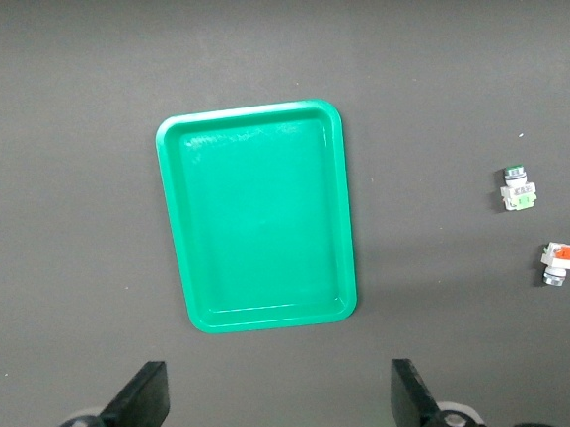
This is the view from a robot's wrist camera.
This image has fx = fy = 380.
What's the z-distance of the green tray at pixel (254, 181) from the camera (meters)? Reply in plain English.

The green tray at pixel (254, 181) sits about 0.578 m away.

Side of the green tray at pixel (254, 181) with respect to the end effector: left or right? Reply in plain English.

I'm going with left.

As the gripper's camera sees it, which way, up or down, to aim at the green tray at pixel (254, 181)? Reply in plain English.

Looks like up.

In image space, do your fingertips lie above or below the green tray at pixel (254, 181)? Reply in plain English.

The fingertips appear below the green tray at pixel (254, 181) in the image.

